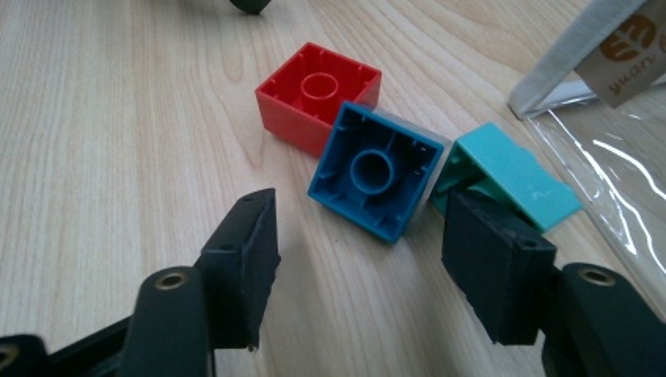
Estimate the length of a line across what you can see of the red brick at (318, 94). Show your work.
True span: about 3.9 cm
Edges: (275, 135), (355, 61)
Span in the image = sqrt((355 - 275)^2 + (135 - 61)^2) = 109 px
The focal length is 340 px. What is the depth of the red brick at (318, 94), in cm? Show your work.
Distance = focal length * true span / span in the image = 340 * 3.9 / 109 = 12.2 cm
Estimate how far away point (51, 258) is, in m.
0.107
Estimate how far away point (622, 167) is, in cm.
12.4
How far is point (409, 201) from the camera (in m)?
0.088
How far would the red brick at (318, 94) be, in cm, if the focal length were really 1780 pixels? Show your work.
Distance = focal length * true span / span in the image = 1780 * 3.9 / 109 = 63.7 cm
